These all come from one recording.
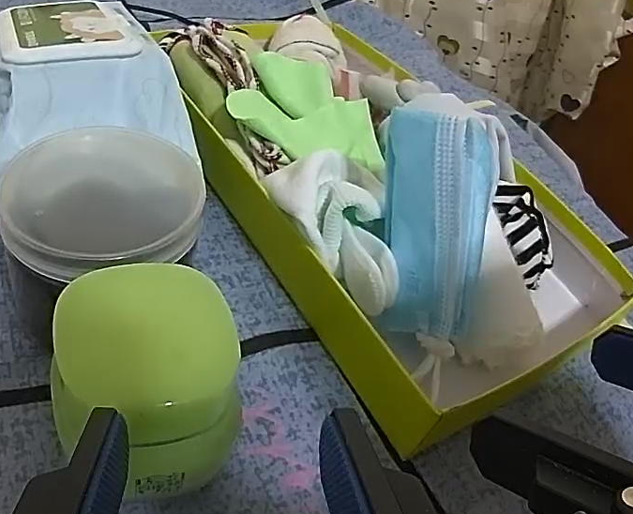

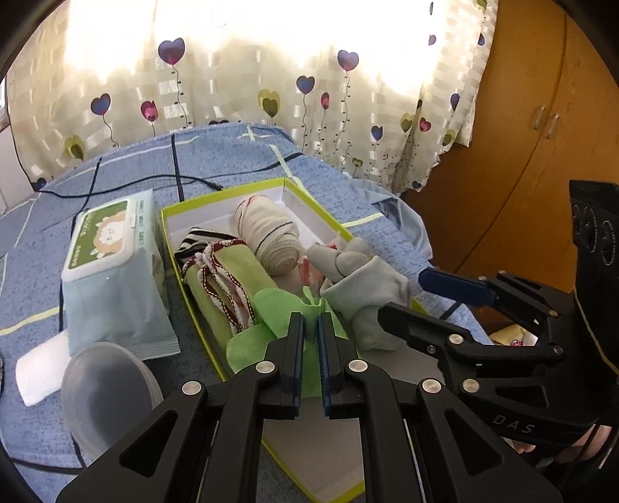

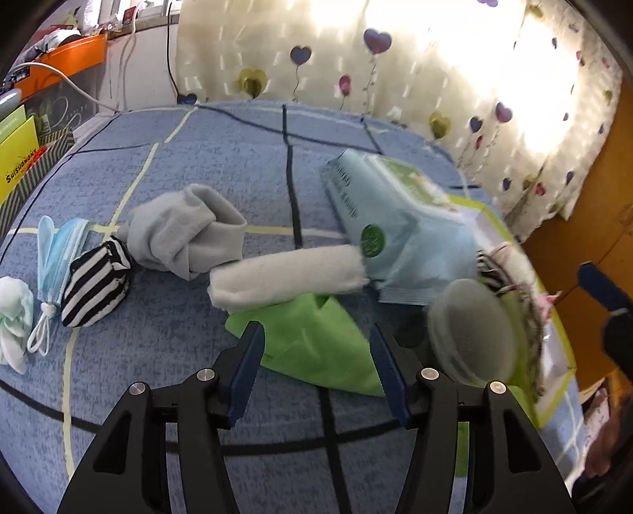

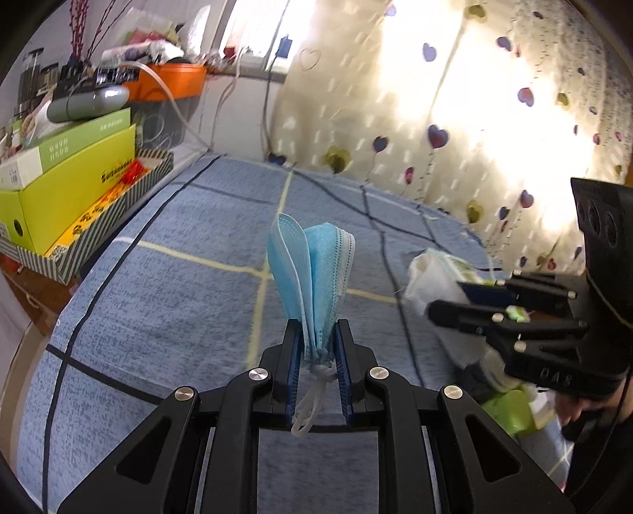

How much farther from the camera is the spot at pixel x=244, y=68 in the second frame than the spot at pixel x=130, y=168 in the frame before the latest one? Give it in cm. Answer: 17.3 centimetres
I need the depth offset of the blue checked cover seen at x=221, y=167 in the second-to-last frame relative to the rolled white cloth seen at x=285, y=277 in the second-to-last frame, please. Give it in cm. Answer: 9.6 centimetres
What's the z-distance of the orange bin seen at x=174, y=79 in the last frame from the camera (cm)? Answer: 30.4 centimetres
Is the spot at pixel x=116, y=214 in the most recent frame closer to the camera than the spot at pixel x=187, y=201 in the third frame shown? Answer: nope
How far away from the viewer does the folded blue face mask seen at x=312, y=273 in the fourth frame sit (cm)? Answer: 12.1 centimetres
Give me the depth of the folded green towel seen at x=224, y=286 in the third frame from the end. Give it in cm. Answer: 13.5 centimetres
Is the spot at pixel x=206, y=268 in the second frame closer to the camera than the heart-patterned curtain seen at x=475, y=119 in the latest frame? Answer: yep
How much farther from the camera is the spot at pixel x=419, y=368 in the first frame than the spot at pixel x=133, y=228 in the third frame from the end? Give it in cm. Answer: 7.3 centimetres
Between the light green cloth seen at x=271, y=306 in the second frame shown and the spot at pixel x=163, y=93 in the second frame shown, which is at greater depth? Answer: the spot at pixel x=163, y=93 in the second frame shown
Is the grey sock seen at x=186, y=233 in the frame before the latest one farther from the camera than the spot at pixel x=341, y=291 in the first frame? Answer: nope
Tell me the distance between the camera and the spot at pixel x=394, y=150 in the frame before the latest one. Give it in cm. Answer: 39.4 centimetres
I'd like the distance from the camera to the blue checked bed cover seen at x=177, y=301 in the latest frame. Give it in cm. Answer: 19.9 centimetres
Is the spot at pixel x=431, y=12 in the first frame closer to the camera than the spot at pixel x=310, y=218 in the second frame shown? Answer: nope
